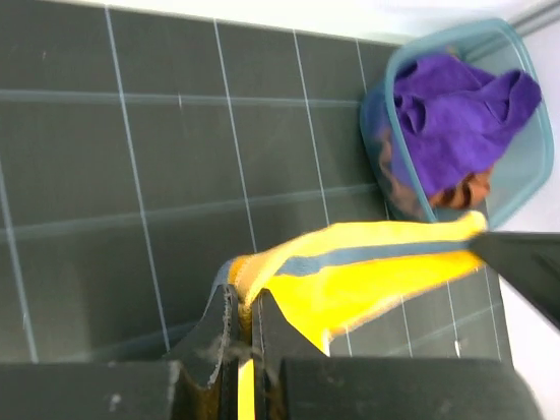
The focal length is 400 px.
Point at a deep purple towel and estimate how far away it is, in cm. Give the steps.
Pixel: (460, 112)
Opposite edges: (447, 54), (492, 165)
Apparent size = sqrt((492 - 447)^2 + (165 - 54)^2) = 120 px
True size ≈ 17.4 cm
Depth = focal length * true size / apparent size = 400 * 17.4 / 120 = 58.0 cm
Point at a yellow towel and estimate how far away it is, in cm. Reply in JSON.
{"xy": [390, 261], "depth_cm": 22.4}
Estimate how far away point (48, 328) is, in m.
0.311
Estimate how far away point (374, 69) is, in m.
0.530
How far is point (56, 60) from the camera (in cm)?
32.9
